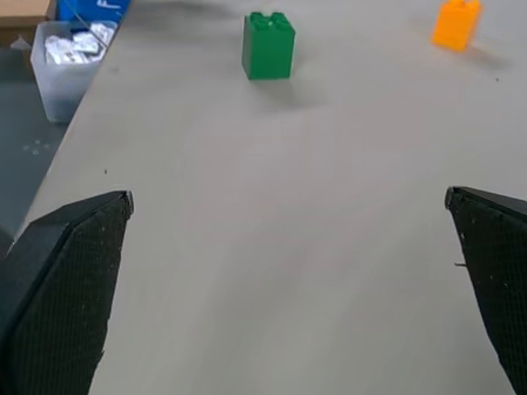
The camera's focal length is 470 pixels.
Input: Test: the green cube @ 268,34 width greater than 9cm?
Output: nope
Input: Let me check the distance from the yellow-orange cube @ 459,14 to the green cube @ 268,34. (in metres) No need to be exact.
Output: approximately 0.20m
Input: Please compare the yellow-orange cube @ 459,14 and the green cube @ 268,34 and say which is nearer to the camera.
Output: the green cube
